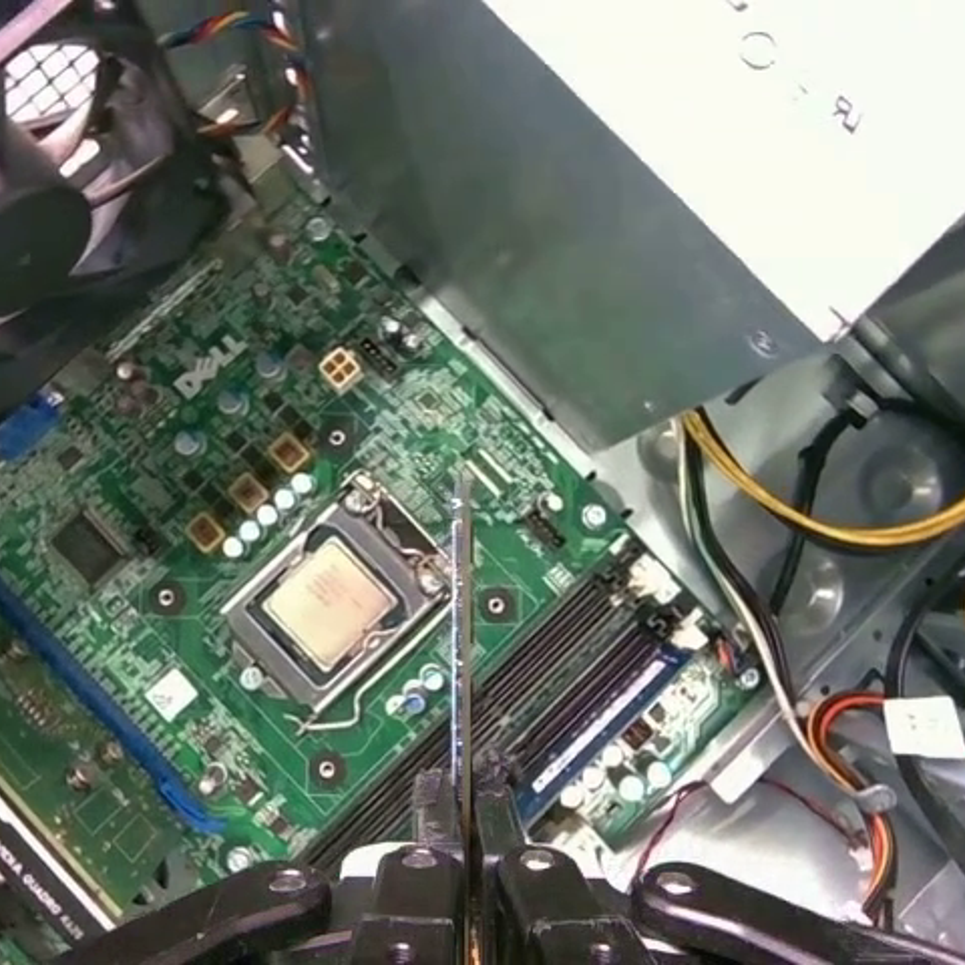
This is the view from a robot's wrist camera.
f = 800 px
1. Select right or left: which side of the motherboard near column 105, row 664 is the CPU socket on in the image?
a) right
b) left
a
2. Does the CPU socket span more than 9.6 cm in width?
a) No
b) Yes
a
